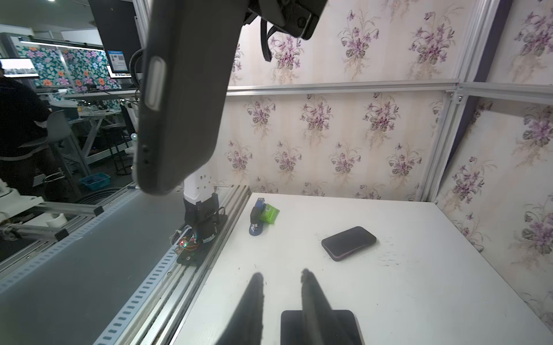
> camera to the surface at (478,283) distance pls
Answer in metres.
0.448 m
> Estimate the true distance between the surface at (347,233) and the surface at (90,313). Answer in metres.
0.642 m
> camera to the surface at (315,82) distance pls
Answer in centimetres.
68.0 cm
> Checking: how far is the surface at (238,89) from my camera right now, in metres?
0.694 m
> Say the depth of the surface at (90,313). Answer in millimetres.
414 mm
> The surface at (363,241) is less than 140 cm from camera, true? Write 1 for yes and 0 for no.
1
